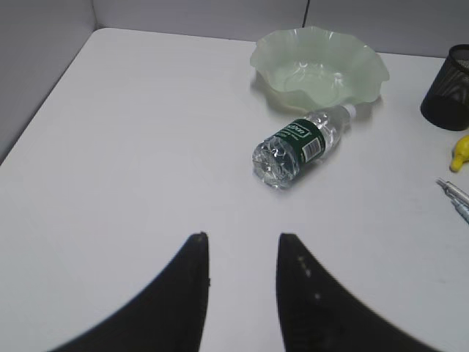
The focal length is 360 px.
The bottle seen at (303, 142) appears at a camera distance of 44.0 centimetres.
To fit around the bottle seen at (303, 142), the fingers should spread 5.6 centimetres.
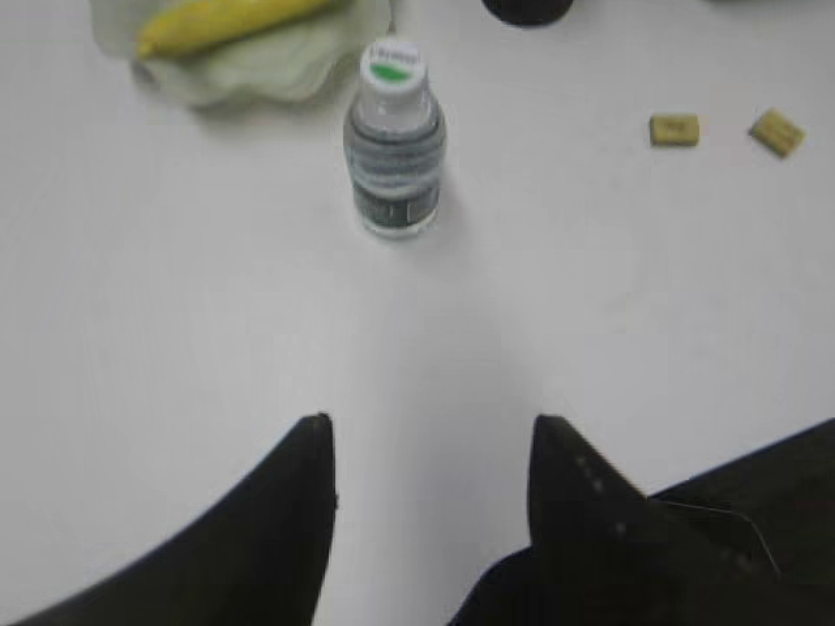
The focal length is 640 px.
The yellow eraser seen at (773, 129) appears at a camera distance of 47.9 centimetres.
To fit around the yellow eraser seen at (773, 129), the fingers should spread 3.3 centimetres.
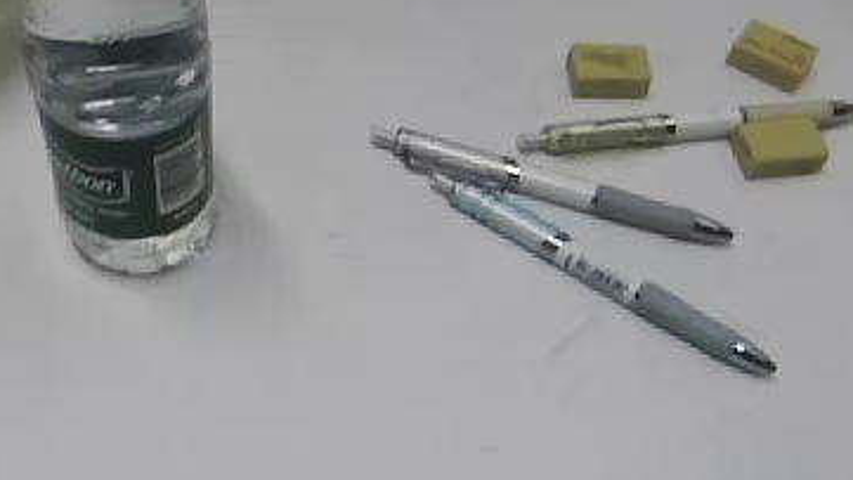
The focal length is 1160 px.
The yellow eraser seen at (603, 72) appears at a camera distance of 49.5 centimetres.
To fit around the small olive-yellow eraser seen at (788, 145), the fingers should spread 2.6 centimetres.
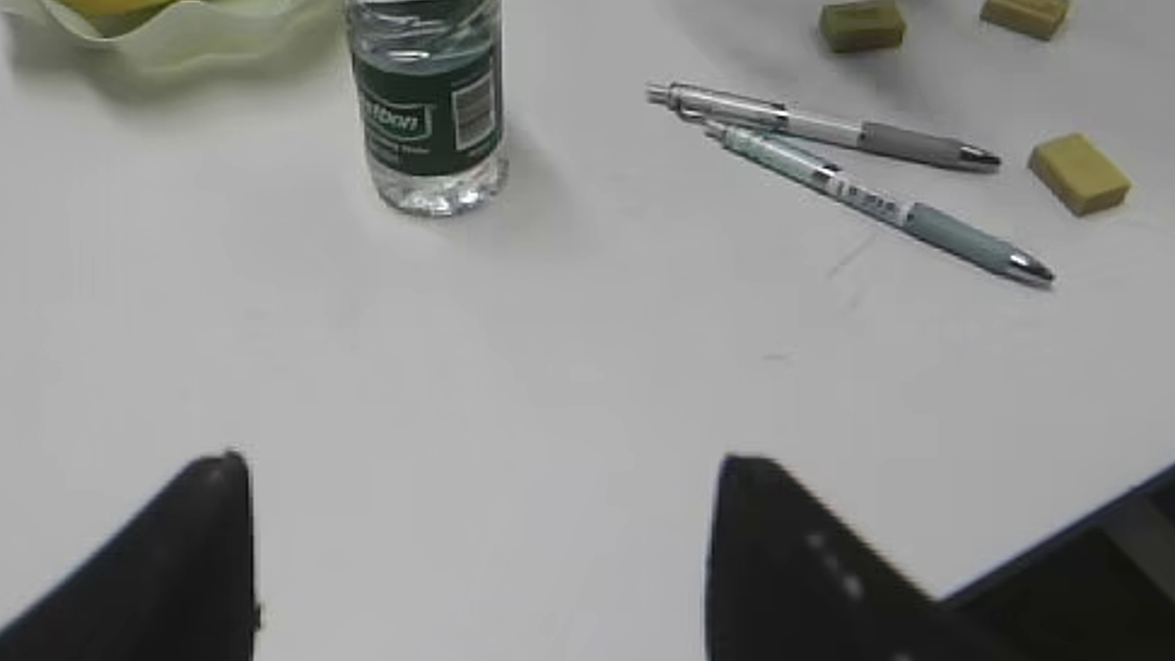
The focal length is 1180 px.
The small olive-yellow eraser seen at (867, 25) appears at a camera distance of 54.4 centimetres.
